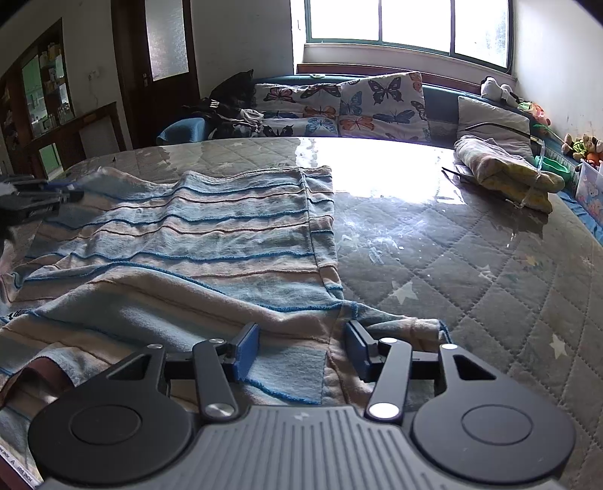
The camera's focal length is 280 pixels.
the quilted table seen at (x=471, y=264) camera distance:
8.6 in
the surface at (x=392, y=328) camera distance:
5.6 in
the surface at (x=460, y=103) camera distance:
55.9 in
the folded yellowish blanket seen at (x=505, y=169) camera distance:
11.4 in
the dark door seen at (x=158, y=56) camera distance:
75.1 in
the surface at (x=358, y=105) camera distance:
60.5 in
